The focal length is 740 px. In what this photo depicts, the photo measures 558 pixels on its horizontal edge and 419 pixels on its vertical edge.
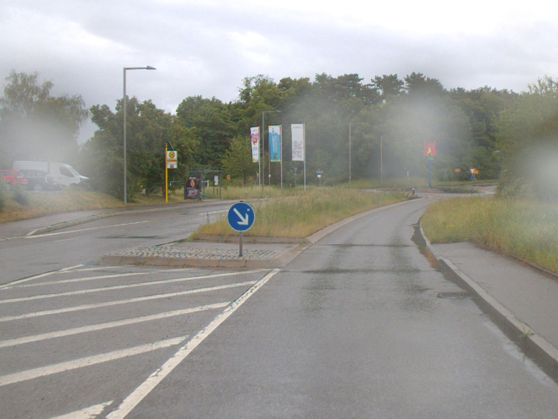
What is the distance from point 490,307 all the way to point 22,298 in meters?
6.26

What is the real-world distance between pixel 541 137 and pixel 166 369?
37243 millimetres

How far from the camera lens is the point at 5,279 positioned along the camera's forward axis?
499 inches

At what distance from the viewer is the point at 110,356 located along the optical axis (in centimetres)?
686

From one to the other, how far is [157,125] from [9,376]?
149ft

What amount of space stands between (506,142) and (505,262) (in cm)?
2572

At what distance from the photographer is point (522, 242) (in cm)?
1528

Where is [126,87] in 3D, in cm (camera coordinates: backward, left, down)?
(-4669, 936, -716)

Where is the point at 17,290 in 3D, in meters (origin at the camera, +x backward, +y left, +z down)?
(-11.16, 3.76, 1.11)

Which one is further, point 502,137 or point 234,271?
point 502,137

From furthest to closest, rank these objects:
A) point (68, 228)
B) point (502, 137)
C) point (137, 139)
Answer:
point (137, 139) > point (502, 137) > point (68, 228)

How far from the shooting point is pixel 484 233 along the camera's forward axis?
20.7 meters

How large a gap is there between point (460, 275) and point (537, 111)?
96.5 ft

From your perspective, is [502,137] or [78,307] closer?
[78,307]

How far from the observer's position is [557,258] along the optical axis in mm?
12596

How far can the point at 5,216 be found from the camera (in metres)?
29.2

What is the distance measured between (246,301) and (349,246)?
599 centimetres

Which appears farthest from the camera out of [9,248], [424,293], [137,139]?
[137,139]

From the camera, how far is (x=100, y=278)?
504 inches

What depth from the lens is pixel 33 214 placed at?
1291 inches

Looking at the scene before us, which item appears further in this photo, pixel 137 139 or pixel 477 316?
pixel 137 139

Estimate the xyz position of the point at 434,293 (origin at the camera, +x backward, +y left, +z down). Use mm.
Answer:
(-11244, -2385, 1230)

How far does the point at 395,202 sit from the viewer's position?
6379cm
